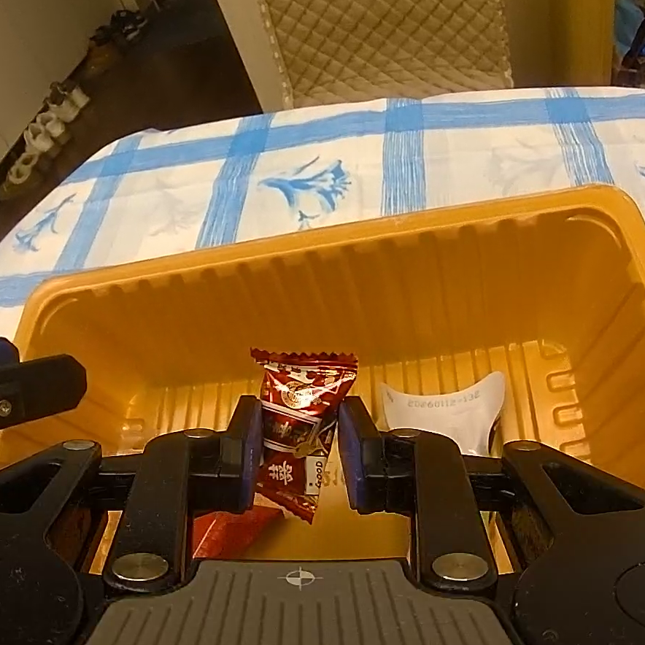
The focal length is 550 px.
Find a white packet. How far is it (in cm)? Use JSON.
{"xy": [465, 414], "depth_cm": 20.6}
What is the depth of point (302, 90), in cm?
101.6
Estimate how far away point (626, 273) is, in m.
0.172
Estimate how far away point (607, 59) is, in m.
0.684
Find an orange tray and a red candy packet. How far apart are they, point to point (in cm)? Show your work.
Orange tray: at (554, 289), depth ≈ 21.0 cm
Red candy packet: at (302, 391), depth ≈ 14.5 cm
Gap in the image plane ≈ 10.8 cm
Depth gap = 21.0 - 14.5 = 6.5 cm
Straight-line distance = √(gap in the image plane² + depth gap²) = √(10.8² + 6.5²) = 12.6 cm
